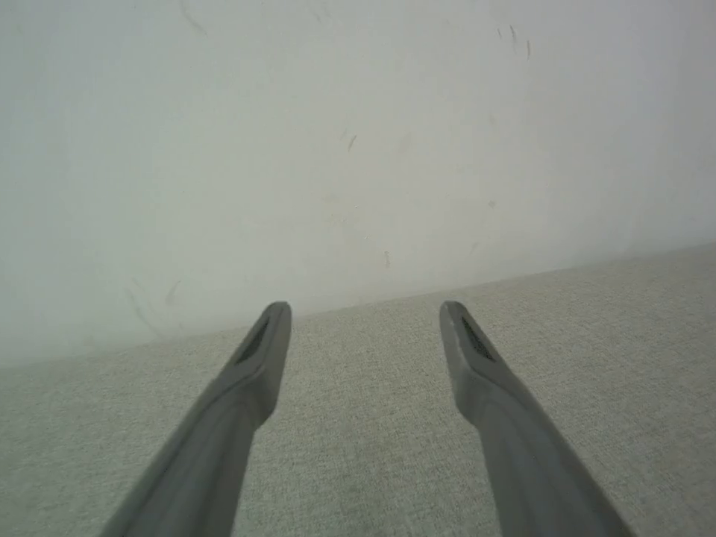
> Which sits closer to the camera, the pale wall near (x=351, y=135) or the surface at (x=549, y=224), in this frame?
the pale wall near (x=351, y=135)
> So how far away from us is the surface at (x=401, y=107) in this picture?
13.0 inches
> What distance is there between the pale wall near (x=351, y=135) and the surface at (x=465, y=497)?
11.4 inches
